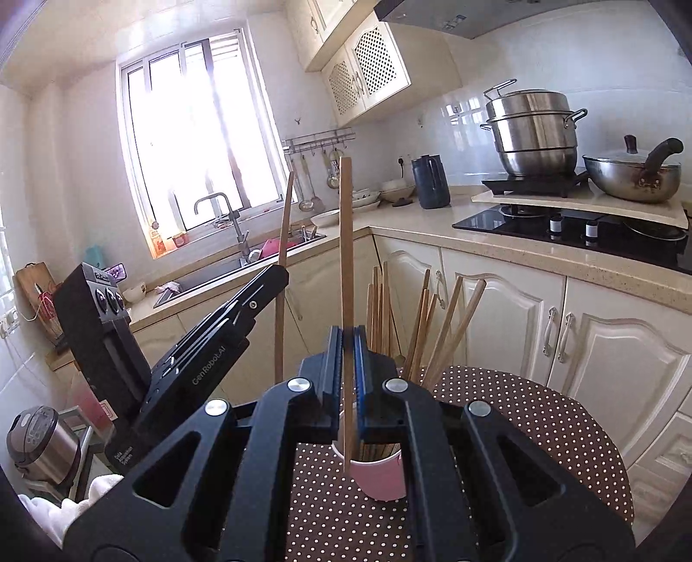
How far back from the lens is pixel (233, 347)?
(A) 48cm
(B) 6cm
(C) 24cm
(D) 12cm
D
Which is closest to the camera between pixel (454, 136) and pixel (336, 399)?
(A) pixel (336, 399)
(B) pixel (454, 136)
A
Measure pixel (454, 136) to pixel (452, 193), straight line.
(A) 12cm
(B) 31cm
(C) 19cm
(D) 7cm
B
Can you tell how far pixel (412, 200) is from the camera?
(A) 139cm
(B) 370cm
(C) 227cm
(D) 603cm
A
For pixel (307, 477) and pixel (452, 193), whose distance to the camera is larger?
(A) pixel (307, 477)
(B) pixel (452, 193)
B
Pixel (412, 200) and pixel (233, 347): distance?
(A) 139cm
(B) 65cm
A
